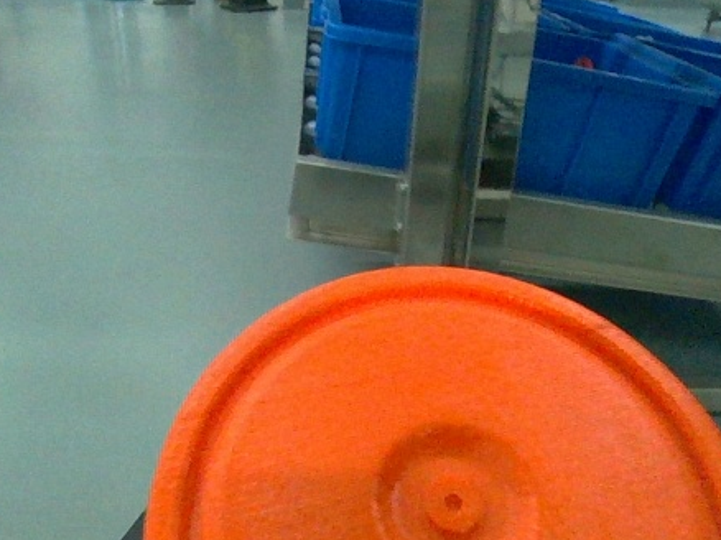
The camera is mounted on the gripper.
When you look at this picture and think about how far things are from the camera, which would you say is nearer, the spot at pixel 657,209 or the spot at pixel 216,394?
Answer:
Should be the spot at pixel 216,394.
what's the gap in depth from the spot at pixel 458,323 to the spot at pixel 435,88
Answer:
63.2cm more distance.
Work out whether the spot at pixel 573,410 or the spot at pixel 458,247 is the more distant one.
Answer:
The spot at pixel 458,247 sits farther back.
